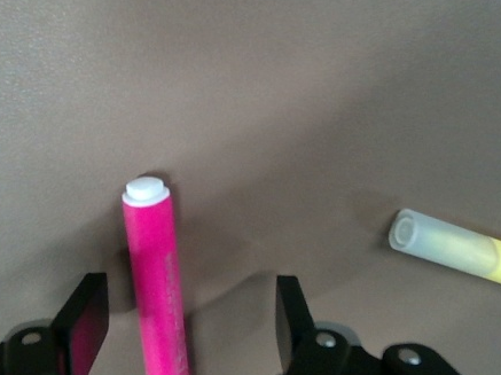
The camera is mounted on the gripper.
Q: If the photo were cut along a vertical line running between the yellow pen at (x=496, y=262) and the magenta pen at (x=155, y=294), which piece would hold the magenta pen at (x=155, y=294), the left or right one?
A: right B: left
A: B
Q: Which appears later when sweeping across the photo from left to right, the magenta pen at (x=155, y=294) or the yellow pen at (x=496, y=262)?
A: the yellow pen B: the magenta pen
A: A
